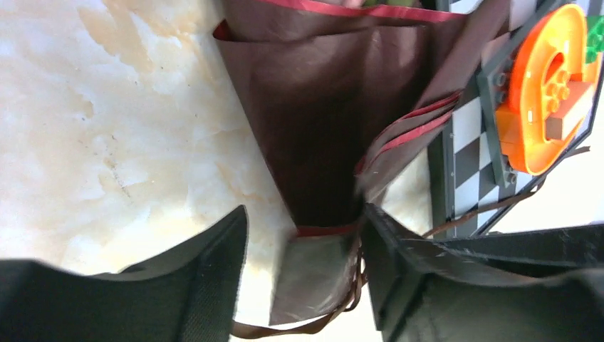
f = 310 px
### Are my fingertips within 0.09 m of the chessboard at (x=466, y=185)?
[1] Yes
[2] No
[2] No

